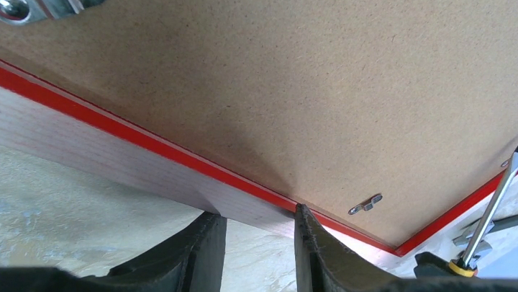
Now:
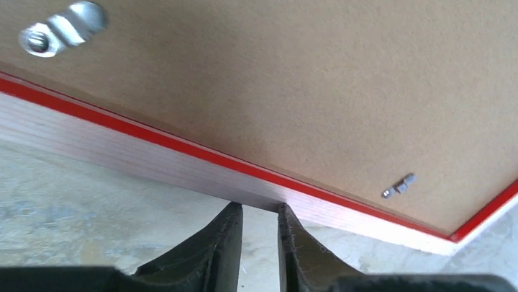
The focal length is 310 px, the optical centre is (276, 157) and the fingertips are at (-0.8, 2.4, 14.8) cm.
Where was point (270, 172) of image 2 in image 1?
[253, 183]
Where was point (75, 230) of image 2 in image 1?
[8, 228]
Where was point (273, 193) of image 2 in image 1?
[250, 205]
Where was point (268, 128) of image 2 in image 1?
[261, 139]
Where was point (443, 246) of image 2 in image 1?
[389, 259]
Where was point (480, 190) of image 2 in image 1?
[428, 211]
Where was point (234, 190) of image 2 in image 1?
[213, 201]
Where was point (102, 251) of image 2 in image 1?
[39, 253]
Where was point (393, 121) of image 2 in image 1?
[377, 144]
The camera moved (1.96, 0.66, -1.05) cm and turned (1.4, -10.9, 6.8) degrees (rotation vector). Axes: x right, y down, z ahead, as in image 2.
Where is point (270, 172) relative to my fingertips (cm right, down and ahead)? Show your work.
Same point in image 1: (253, 183)
Lens distortion: small
With the camera's turn undone = (253, 183) rotated by (-1.4, 10.9, -6.8) degrees = (316, 190)
Shift in x = 316 - 270 = 46 px
Pixels from centre = 316 - 276 = 40 px
Depth = (focal length * move right - pixels from centre * move ahead) / shift = (310 * 1.96 - 40 * (-1.05)) / 46 = (607.6 - (-42)) / 46 = 649.6 / 46 = 14.1 cm
Right of the camera = (x - centre x) * depth / focal length = (270 - 276) * 14.1 / 310 = -0.3 cm
Down from the camera = (y - centre y) * depth / focal length = (172 - 157) * 14.1 / 310 = 0.7 cm
From the fingertips = (right, down, depth) - fingertips = (-0.3, 0.7, 14.1) - (-0.8, 2.4, 14.8) = (0.5, -1.7, -0.7) cm
Between the fingers? maybe
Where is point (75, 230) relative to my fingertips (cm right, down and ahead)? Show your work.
Same point in image 1: (8, 228)
Lens distortion: small
With the camera's turn undone = (8, 228) rotated by (-1.4, 10.9, -6.8) degrees = (105, 251)
Shift in x = 105 - 75 = 30 px
Pixels from centre = 105 - 276 = -171 px
Depth = (focal length * move right - pixels from centre * move ahead) / shift = (310 * 1.96 - (-171) * (-1.05)) / 30 = (607.6 - 179.55) / 30 = 428.05 / 30 = 14.3 cm
Right of the camera = (x - centre x) * depth / focal length = (75 - 276) * 14.3 / 310 = -9.3 cm
Down from the camera = (y - centre y) * depth / focal length = (230 - 157) * 14.3 / 310 = 3.4 cm
From the fingertips = (right, down, depth) - fingertips = (-9.3, 3.4, 14.3) - (-0.8, 2.4, 14.8) = (-8.5, 1.0, -0.5) cm
Between the fingers? no
